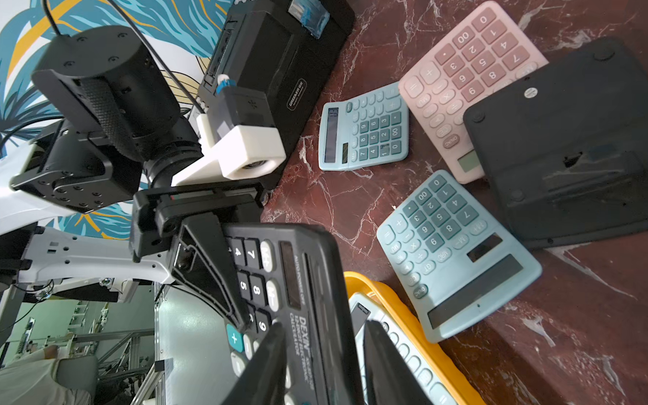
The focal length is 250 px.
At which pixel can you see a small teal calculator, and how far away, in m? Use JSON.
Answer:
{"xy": [364, 132], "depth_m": 0.385}

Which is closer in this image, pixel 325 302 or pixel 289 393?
pixel 325 302

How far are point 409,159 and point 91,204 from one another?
1.194ft

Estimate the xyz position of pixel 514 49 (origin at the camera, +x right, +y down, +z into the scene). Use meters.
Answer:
(0.190, -0.142, 0.241)

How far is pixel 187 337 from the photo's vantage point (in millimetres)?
715

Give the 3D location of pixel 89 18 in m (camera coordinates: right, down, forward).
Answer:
(-0.451, -0.330, 0.455)

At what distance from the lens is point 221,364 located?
56.0 cm

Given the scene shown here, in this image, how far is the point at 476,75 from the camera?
261 millimetres

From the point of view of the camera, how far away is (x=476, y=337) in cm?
25.5

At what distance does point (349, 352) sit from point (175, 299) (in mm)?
939

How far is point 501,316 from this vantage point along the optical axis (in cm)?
24.4

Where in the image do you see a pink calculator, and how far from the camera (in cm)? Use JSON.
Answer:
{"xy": [466, 75], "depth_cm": 26.4}

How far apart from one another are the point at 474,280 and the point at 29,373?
2.958 m

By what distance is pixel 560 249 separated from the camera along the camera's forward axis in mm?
224

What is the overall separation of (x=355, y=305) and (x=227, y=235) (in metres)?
0.195

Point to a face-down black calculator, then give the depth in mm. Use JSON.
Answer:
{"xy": [576, 143], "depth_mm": 198}

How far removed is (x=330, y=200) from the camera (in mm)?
439

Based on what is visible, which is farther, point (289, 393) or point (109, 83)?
point (109, 83)

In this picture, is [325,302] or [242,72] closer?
[325,302]

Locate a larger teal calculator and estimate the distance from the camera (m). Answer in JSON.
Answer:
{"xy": [455, 253], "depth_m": 0.260}

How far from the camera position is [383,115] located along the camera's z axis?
1.224 ft
